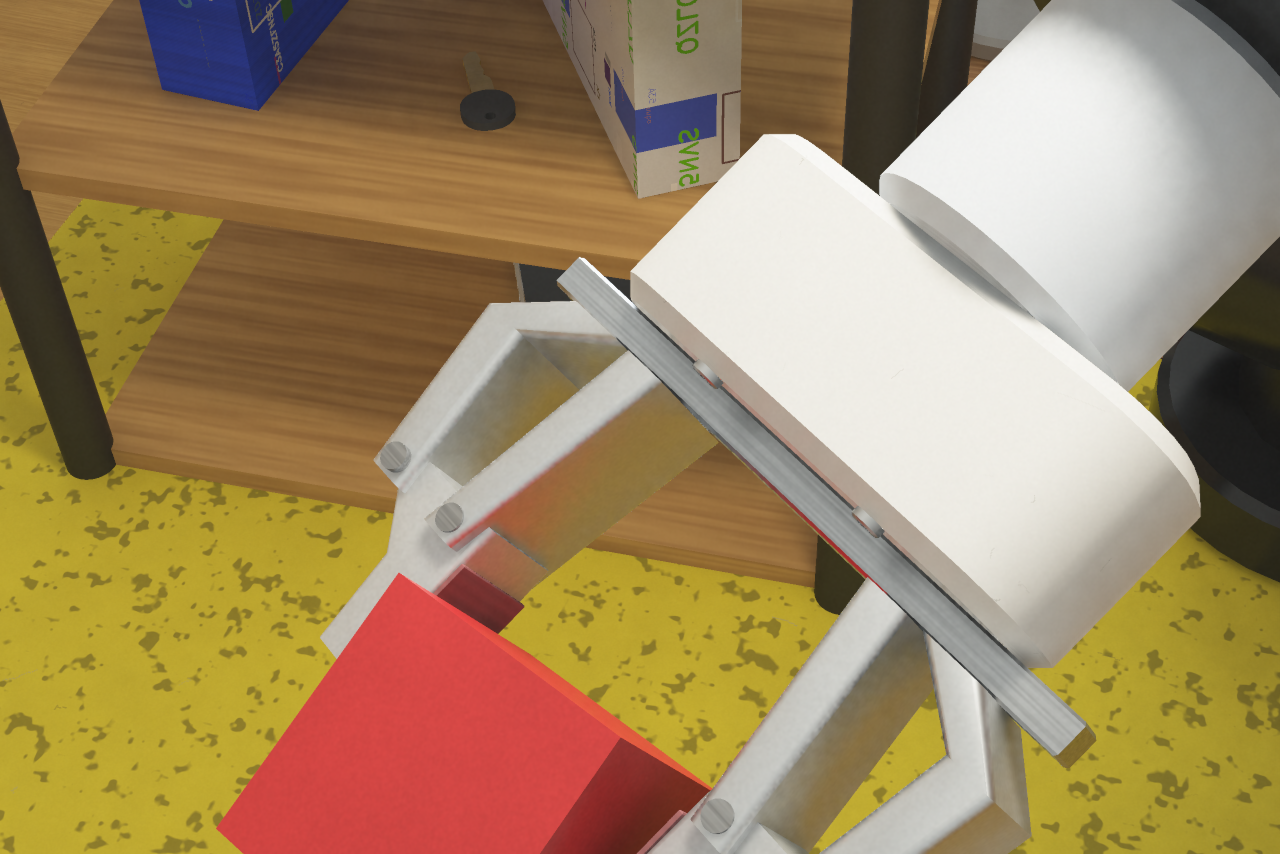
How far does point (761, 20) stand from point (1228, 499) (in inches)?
9.66

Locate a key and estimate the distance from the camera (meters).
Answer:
(484, 99), 0.668 meters

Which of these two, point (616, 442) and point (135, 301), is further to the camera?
point (135, 301)

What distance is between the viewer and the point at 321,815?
25.8 cm

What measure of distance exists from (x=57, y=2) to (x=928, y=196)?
2234 millimetres

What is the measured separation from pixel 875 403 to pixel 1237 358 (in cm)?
52.5

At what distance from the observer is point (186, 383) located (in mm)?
781

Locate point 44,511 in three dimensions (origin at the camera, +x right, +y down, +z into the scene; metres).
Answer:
(-0.234, 0.033, 0.748)

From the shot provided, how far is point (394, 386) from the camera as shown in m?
0.78

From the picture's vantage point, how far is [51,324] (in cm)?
69.9

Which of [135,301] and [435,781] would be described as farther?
[135,301]

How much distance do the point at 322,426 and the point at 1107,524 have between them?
0.55 m

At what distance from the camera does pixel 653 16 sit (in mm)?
583

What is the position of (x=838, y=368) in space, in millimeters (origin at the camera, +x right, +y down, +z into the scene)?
(27, -8, 259)

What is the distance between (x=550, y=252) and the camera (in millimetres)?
620

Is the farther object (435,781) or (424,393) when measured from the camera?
(424,393)

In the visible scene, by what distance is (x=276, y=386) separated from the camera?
2.554 feet

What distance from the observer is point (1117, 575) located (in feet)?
0.82
